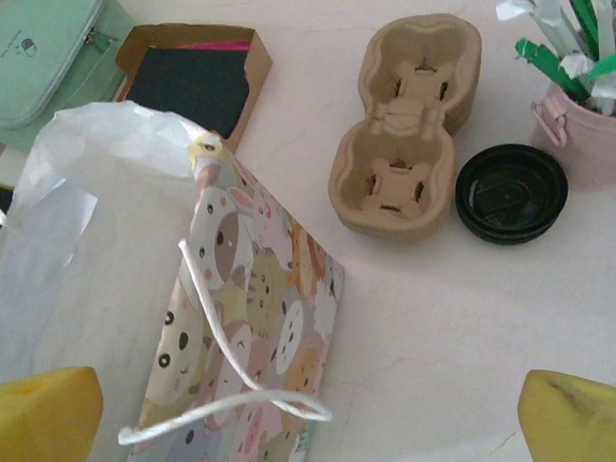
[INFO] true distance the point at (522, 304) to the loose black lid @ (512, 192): 101 millimetres
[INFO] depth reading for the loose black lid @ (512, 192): 386 millimetres
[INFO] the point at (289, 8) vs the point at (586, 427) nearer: the point at (586, 427)
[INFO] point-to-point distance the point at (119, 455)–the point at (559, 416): 320 millimetres
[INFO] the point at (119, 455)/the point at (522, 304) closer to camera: the point at (119, 455)
